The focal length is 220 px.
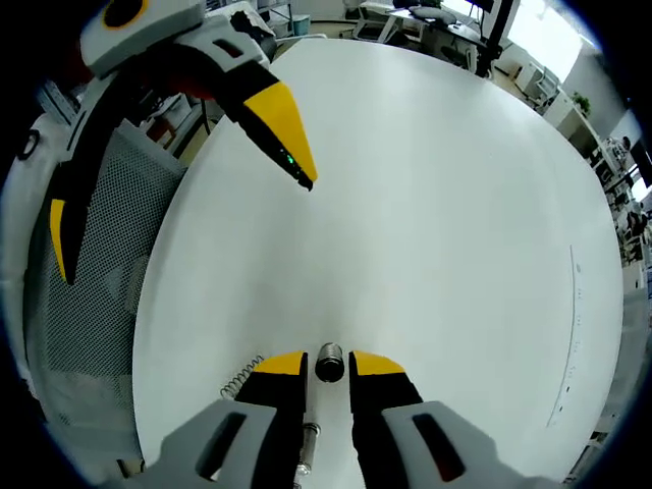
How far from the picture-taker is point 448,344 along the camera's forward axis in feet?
0.503

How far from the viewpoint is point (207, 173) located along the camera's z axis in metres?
0.206

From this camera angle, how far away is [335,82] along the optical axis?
25.6 centimetres

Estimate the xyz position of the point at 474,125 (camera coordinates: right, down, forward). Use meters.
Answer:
(0.224, -0.196, 0.234)

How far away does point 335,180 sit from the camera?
198 mm

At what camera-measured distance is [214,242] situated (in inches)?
7.14

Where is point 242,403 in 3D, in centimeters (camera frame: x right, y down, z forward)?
(-2.8, 5.0, 5.4)

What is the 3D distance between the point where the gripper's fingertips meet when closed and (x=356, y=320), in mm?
41

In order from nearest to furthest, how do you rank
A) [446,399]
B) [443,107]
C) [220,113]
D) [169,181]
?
[446,399], [169,181], [443,107], [220,113]

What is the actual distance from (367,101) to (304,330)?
0.946 feet

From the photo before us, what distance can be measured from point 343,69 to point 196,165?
28.7 cm

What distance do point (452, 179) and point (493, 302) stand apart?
0.137 m

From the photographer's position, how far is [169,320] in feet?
0.523

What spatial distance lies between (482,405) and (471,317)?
10.1 cm

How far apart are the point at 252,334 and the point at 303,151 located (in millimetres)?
143

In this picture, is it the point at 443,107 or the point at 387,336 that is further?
the point at 443,107

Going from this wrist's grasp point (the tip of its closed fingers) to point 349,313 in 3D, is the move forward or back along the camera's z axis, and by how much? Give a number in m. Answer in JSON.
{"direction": "forward", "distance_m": 0.038}

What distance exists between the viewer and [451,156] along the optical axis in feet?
0.691

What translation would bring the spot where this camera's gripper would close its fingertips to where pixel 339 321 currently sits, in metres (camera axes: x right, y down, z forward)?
(0.004, -0.008, 0.036)

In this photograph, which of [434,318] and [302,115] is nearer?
[434,318]

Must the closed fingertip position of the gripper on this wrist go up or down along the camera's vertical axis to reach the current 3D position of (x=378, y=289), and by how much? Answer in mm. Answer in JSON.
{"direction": "up", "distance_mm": 32}

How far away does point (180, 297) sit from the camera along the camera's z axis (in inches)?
6.53

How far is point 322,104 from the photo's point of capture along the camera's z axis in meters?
0.236

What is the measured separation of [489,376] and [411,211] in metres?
0.185

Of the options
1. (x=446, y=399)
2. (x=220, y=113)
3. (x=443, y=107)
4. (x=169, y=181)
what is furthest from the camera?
(x=220, y=113)

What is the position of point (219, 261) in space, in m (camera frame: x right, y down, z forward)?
(-0.099, 0.008, 0.176)

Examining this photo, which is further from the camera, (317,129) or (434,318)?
(317,129)
